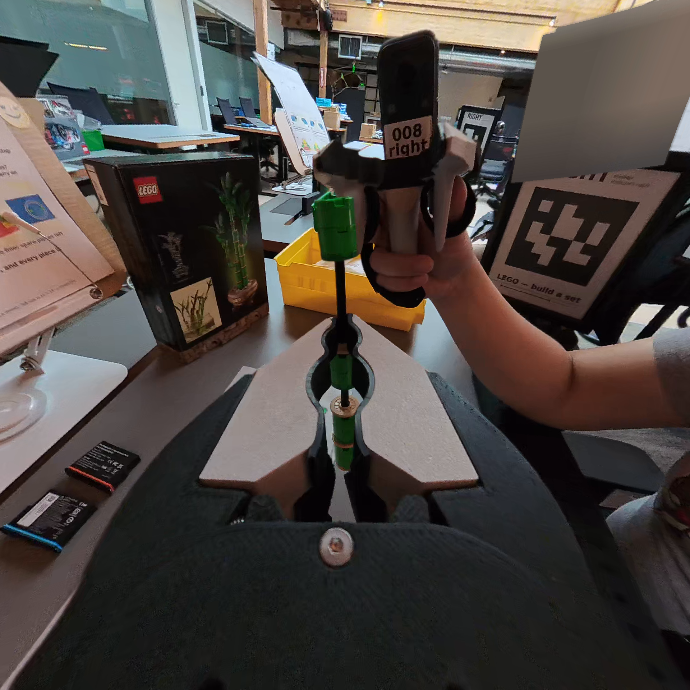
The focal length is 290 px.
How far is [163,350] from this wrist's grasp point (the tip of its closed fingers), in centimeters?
41.8

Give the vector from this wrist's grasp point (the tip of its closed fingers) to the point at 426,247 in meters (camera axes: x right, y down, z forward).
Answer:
(0.074, -0.073, 0.108)

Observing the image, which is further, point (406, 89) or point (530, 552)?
point (406, 89)

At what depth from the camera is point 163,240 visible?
34.7 centimetres

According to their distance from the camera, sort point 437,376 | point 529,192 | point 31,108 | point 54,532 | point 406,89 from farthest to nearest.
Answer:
point 31,108
point 529,192
point 54,532
point 406,89
point 437,376

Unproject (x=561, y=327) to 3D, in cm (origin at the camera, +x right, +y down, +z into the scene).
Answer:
(48.4, -3.8, 64.7)

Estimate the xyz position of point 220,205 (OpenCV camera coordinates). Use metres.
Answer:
(-0.170, -0.192, 0.396)

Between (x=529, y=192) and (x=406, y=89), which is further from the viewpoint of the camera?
(x=529, y=192)

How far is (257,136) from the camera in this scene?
379.3 centimetres

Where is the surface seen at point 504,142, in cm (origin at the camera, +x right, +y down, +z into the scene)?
(247.3, -314.1, 448.2)

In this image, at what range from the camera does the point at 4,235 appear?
0.886ft

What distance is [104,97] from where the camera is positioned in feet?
12.90

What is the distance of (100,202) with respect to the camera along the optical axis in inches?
12.83

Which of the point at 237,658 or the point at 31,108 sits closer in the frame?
the point at 237,658

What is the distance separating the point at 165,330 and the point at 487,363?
42.9 cm

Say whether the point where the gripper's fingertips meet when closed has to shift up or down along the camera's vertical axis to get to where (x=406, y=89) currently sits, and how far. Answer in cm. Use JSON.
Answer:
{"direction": "up", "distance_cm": 18.2}

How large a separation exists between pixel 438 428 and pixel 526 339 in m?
0.30

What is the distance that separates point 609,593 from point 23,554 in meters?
0.51

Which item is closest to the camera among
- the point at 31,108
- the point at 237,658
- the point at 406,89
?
the point at 237,658

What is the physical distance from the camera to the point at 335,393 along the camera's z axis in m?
0.43

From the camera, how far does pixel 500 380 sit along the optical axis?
0.34m

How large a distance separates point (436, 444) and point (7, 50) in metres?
1.89

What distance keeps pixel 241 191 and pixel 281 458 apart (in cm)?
44.9

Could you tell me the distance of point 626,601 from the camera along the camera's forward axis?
0.813 feet

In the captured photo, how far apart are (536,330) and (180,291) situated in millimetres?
445

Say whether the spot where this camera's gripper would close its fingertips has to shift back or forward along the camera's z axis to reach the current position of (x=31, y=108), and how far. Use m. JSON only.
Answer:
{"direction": "forward", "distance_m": 1.132}

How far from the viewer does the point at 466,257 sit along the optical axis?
26.7 centimetres
